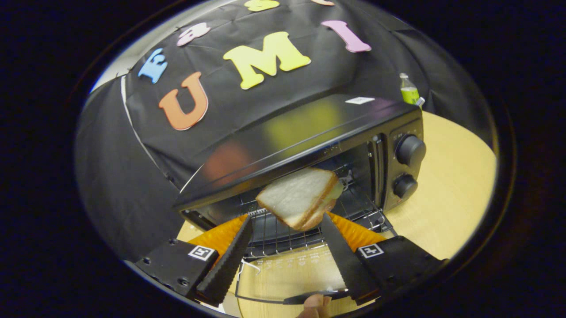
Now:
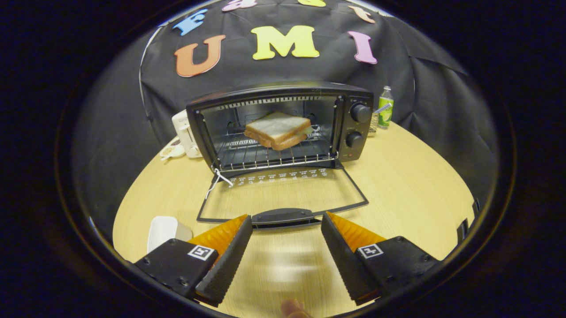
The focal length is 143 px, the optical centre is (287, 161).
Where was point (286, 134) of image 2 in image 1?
[309, 209]
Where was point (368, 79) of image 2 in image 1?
[374, 69]
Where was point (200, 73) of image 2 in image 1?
[197, 122]
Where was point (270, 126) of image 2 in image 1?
[285, 198]
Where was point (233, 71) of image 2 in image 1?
[228, 110]
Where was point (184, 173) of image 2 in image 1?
hidden
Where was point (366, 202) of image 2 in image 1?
hidden
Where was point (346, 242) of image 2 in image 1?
on the gripper
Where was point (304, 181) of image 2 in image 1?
hidden
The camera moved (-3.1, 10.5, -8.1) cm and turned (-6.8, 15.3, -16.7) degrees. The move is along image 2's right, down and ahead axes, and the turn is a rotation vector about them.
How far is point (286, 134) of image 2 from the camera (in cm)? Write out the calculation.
In image 1: (309, 209)
Lens distortion: too large to triangulate
Depth by eye ≈ 25.9 cm
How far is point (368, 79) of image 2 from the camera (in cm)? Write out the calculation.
In image 1: (374, 69)
Lens distortion: too large to triangulate
Depth by eye ≈ 56.4 cm
